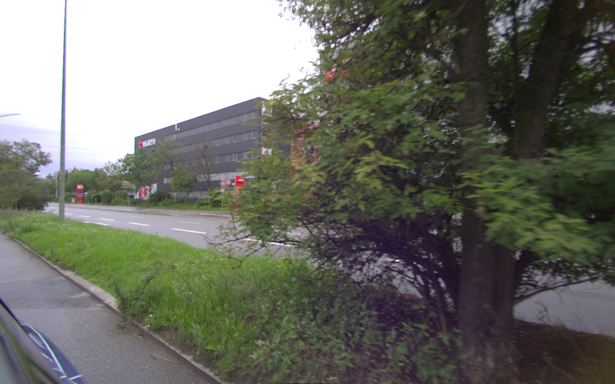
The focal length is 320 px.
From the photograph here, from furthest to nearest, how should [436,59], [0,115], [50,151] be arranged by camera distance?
1. [0,115]
2. [50,151]
3. [436,59]

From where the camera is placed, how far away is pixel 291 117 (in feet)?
9.81

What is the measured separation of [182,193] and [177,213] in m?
19.2

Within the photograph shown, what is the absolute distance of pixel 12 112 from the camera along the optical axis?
34.7m

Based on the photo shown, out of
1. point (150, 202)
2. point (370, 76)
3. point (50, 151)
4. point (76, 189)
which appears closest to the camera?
point (370, 76)

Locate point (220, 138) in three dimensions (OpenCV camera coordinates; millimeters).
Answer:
(-10593, -6531, 40941)

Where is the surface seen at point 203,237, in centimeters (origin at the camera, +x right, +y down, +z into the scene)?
(-357, 163, 1147)

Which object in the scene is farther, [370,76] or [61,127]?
[61,127]

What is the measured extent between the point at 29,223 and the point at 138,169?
38672 millimetres

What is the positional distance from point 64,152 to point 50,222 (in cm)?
282

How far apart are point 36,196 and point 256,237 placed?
18718 millimetres

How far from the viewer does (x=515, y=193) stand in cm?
159

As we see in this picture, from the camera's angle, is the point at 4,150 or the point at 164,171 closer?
the point at 4,150

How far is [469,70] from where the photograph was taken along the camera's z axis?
202 cm

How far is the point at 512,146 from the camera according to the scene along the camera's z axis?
1.78 meters

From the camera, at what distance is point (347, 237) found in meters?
12.1

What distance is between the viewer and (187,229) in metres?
14.4

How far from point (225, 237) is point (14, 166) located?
2152cm

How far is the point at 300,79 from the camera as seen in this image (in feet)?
5.26

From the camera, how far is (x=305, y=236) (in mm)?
12144

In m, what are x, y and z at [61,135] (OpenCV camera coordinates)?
(-9.56, -2.13, 12.66)

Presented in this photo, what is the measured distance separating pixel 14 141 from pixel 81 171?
63.1 m
